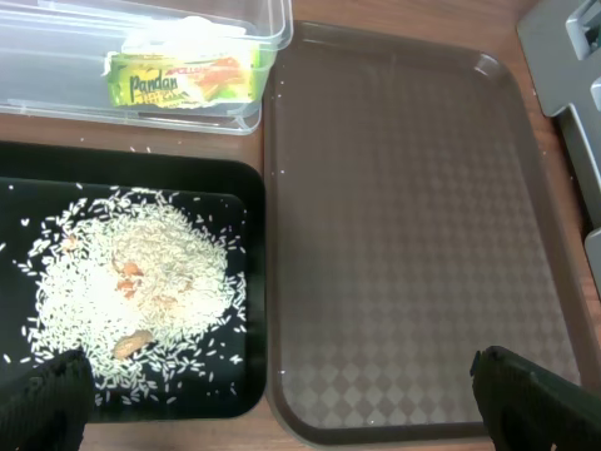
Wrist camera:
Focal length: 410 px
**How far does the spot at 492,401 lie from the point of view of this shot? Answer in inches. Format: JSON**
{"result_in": 3.6}

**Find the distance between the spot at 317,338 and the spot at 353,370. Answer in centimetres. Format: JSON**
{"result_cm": 3.7}

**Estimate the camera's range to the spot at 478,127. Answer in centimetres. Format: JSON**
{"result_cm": 45.9}

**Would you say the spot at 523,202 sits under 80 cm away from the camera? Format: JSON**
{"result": true}

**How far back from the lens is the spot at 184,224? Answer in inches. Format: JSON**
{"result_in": 12.9}

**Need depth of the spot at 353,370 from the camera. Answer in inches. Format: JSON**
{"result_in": 12.6}

